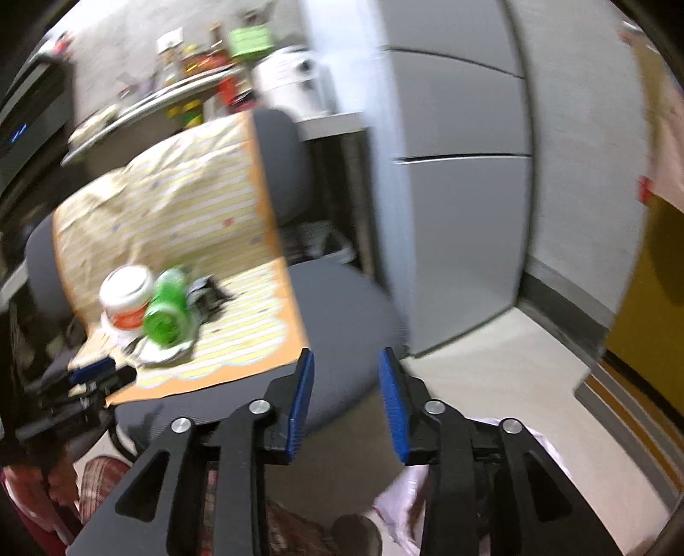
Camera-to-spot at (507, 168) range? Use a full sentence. The image puts the spot at (507, 168) at a depth of 0.608 m.
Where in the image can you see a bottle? (166, 312)
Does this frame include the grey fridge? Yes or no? Yes.
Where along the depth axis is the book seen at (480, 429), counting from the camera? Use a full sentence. I can't spot any book.
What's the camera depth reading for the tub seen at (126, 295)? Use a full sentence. The z-distance from the camera to the tub seen at (126, 295) is 0.336 m.
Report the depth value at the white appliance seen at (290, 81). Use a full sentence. The white appliance seen at (290, 81) appears at a camera distance of 0.605 m.
